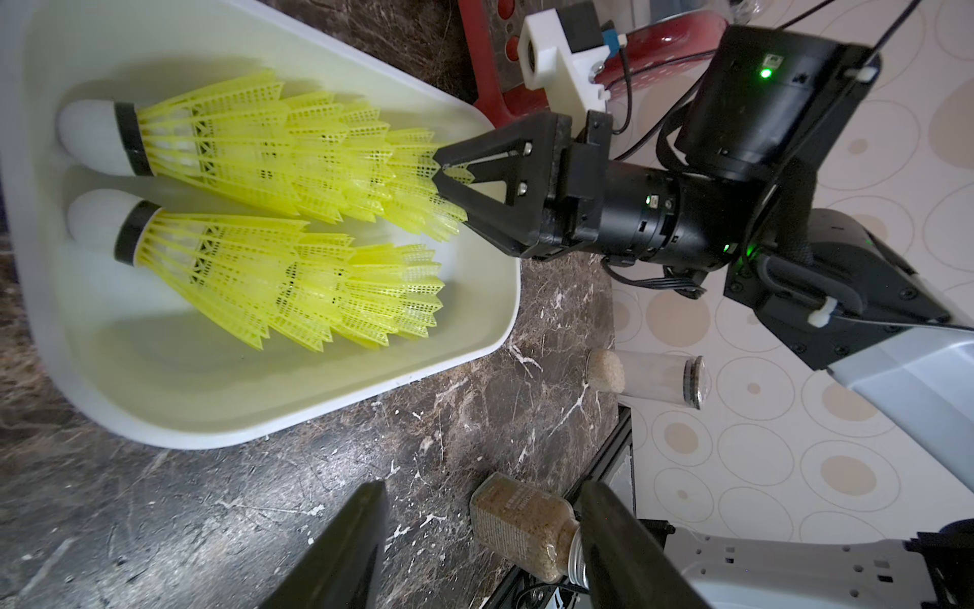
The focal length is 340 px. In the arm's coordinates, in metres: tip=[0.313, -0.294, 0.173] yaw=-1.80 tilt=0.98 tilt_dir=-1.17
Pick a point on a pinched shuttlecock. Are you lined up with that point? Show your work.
Pinched shuttlecock: at (211, 138)
Going straight down, the gripper lands at: (267, 405)
Error right in the image ~ -0.039 m
Error up in the image ~ 0.118 m
Image right, in the arm's axes = (cos(yaw), sin(yaw)) = (cos(-1.80), sin(-1.80)) = (-0.227, -0.974)
Image up, in the arm's axes = (-sin(yaw), cos(yaw)) = (0.974, -0.227)
Move = error right * image right + error up * image up = -0.039 * (-0.227, -0.974) + 0.118 * (0.974, -0.227) = (0.124, 0.011) m
New position = tip + move = (0.313, -0.294) + (0.124, 0.011) = (0.437, -0.283) m
Length of the move = sqrt(0.124**2 + 0.011**2) = 0.124 m
Lined up (within 0.02 m)? 0.124 >= 0.02, so no
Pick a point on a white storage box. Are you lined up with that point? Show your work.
White storage box: at (127, 62)
Going straight down, the gripper lands at: (267, 405)
Error right in the image ~ -0.063 m
Error up in the image ~ 0.143 m
Image right, in the arm's axes = (cos(yaw), sin(yaw)) = (cos(-1.80), sin(-1.80)) = (-0.227, -0.974)
Image up, in the arm's axes = (-sin(yaw), cos(yaw)) = (0.974, -0.227)
Move = error right * image right + error up * image up = -0.063 * (-0.227, -0.974) + 0.143 * (0.974, -0.227) = (0.154, 0.029) m
New position = tip + move = (0.313, -0.294) + (0.154, 0.029) = (0.467, -0.265) m
Length of the move = sqrt(0.154**2 + 0.029**2) = 0.157 m
Lined up (within 0.02 m)? 0.157 >= 0.02, so no
